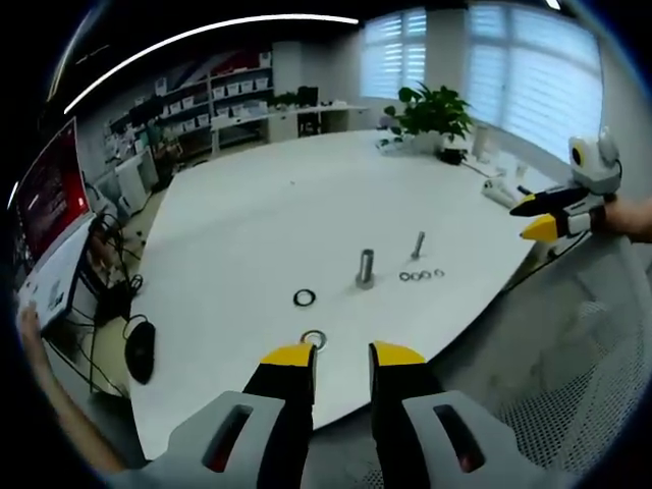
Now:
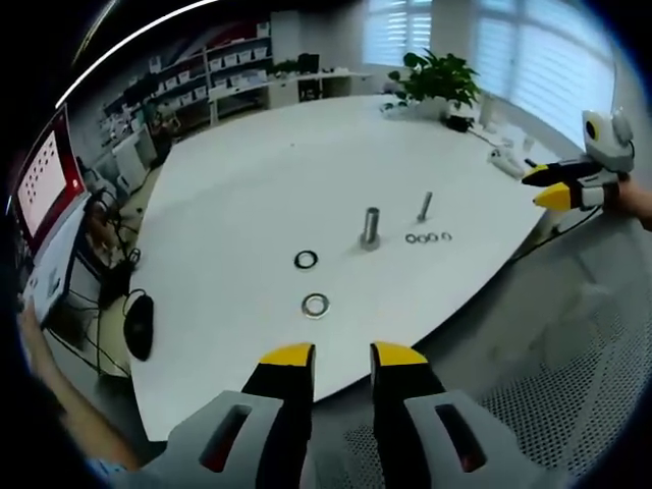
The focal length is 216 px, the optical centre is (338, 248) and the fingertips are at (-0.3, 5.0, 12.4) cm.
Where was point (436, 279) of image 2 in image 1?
[429, 315]
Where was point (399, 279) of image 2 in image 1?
[394, 316]
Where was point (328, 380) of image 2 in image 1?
[328, 409]
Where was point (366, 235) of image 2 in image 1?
[361, 275]
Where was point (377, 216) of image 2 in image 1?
[372, 257]
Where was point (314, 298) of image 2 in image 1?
[312, 335]
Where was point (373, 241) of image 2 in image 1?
[368, 281]
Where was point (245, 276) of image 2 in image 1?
[245, 311]
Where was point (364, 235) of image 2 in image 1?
[359, 275]
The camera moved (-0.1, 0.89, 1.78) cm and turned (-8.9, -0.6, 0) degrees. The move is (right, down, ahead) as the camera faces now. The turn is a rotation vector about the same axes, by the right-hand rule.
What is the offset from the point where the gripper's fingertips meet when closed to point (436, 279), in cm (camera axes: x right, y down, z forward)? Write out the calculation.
In image 1: (429, 315)
Lens distortion: small
Without the rotation = (429, 315) rotated by (8.9, 0.6, 0) degrees = (428, 280)
Parallax in x = 428 − 436 = -8 px, too small to triangulate
Depth ≈ 29.1 cm
Right of the camera ≈ 14.3 cm
Down from the camera ≈ 4.6 cm
Offset = (right, down, depth) − fingertips = (14.3, 4.6, 29.1) − (-0.3, 5.0, 12.4) = (14.6, -0.4, 16.7) cm
Between the fingers? no
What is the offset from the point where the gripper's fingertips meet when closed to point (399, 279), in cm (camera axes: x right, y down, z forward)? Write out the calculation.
In image 1: (394, 316)
Lens distortion: small
Without the rotation = (394, 316) rotated by (8.9, 0.6, 0) degrees = (394, 281)
Parallax in x = 394 − 399 = -5 px, too small to triangulate
Depth ≈ 29.3 cm
Right of the camera ≈ 8.6 cm
Down from the camera ≈ 4.4 cm
Offset = (right, down, depth) − fingertips = (8.6, 4.4, 29.3) − (-0.3, 5.0, 12.4) = (8.9, -0.6, 16.9) cm
Between the fingers? no
